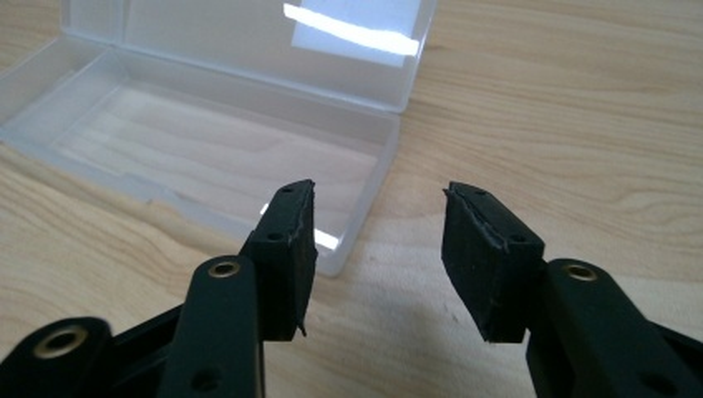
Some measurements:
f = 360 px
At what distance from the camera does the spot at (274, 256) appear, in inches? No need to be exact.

Around 3 in.

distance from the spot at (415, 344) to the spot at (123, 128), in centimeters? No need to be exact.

Around 18 cm.

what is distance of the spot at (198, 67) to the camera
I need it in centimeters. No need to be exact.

Around 19 cm.

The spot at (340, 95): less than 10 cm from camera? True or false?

False.

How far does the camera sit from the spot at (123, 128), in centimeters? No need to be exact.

Around 19 cm.

